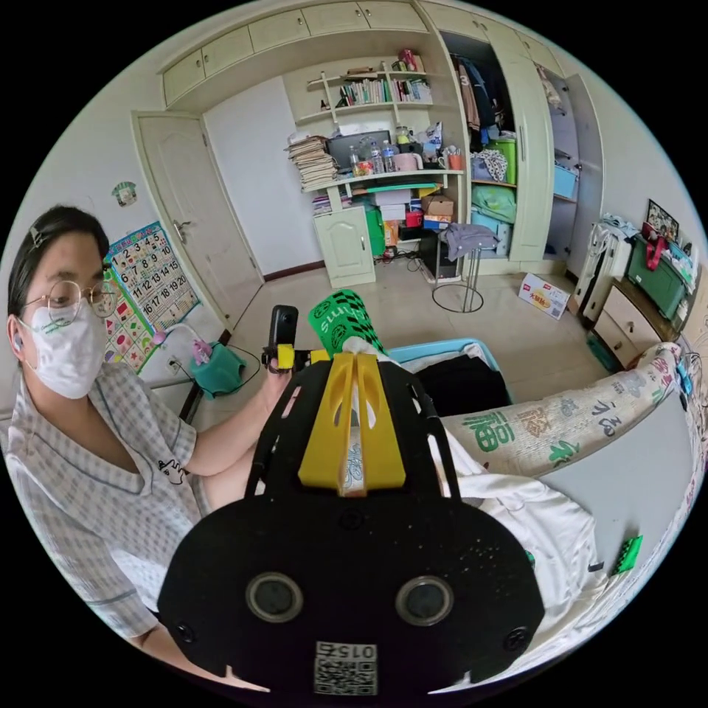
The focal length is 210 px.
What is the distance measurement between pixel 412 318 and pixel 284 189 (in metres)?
2.08

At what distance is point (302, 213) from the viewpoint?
2.09 m

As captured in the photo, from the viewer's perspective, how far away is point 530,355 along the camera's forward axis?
3.844ft

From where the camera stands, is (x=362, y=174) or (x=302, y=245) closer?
(x=362, y=174)

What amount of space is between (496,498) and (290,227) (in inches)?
114.46

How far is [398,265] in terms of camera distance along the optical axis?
2318mm

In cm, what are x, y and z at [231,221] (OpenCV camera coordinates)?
(-146.9, -171.5, 200.0)

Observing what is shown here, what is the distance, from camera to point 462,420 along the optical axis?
43.8 cm

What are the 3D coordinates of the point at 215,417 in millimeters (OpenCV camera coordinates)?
(-1042, 443, 1381)

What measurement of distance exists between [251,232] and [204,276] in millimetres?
999

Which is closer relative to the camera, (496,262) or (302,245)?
(496,262)

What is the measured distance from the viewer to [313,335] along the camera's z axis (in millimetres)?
1720

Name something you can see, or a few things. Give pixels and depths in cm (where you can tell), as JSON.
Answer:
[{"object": "blue basket", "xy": [450, 349]}, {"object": "door", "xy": [203, 214], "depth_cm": 156.1}]

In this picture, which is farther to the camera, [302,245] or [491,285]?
[302,245]

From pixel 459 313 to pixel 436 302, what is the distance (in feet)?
0.77

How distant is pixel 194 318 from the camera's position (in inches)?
62.16

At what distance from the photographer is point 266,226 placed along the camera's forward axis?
86.61 inches

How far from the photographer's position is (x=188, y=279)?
148.1 cm
